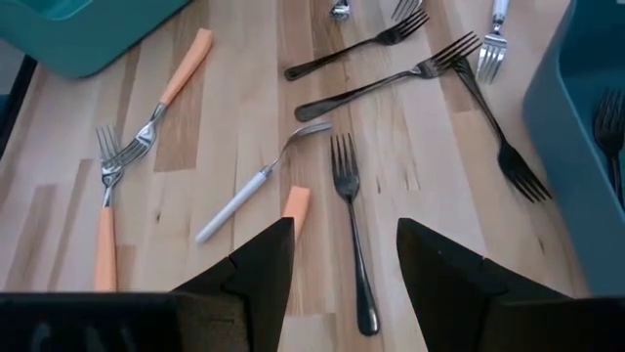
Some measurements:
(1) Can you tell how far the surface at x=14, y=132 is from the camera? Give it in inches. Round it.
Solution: 15 inches
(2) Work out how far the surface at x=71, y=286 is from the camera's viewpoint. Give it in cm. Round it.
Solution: 29 centimetres
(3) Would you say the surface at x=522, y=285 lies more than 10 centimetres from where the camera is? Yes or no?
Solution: no
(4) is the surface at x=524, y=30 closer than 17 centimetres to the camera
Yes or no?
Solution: no
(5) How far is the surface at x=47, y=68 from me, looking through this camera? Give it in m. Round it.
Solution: 0.41 metres
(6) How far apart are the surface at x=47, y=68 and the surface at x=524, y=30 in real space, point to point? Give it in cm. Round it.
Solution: 59 centimetres
